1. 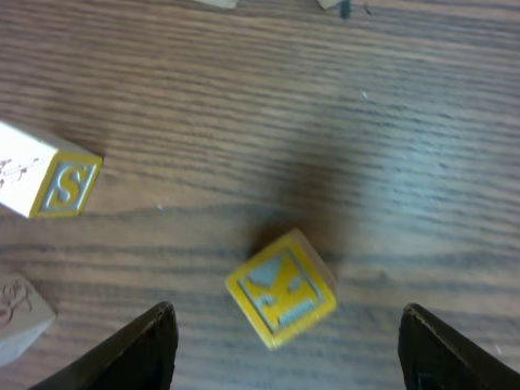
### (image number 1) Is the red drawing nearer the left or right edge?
Left.

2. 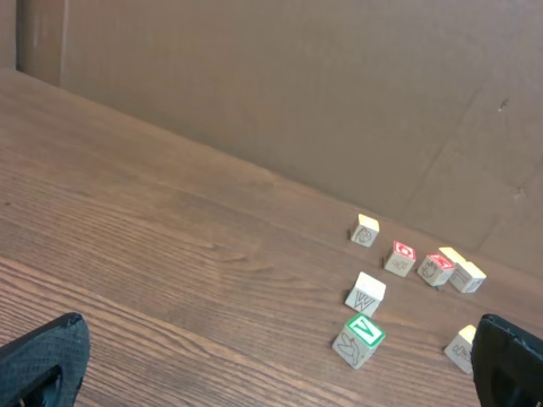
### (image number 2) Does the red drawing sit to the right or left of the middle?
Right.

